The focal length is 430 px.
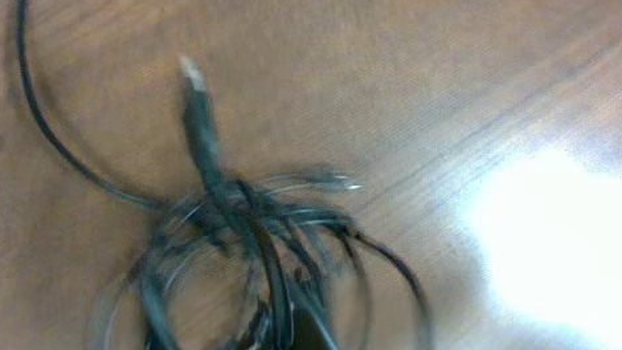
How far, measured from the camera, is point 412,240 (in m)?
0.25

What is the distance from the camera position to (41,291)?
7.58 inches

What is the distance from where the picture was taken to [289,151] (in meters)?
0.23

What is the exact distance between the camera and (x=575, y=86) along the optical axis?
11.44 inches

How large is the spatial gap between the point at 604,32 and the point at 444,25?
12.5cm

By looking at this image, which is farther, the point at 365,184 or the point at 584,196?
the point at 584,196

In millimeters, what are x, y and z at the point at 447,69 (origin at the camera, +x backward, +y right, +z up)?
(-263, 82, 64)

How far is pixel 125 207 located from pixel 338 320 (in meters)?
0.12

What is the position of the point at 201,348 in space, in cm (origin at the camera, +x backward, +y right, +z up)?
(-21.0, -5.4, -8.6)

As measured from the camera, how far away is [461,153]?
0.859 feet

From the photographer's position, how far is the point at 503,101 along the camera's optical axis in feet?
0.90

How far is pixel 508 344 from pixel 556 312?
0.131ft

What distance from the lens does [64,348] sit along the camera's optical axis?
0.635 feet

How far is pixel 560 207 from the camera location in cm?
28.0

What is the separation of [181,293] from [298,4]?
0.544ft

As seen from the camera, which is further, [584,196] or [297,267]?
[584,196]

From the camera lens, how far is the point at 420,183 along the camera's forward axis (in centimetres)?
25.3

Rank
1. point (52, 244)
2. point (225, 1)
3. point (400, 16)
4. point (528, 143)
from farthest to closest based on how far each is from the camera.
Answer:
point (528, 143) → point (400, 16) → point (225, 1) → point (52, 244)

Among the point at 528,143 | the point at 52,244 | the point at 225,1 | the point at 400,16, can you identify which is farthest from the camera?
the point at 528,143

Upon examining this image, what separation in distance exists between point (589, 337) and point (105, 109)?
320 millimetres

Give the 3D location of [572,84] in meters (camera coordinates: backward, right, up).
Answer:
(-0.290, 0.172, 0.060)

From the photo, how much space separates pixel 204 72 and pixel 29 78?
0.08 meters
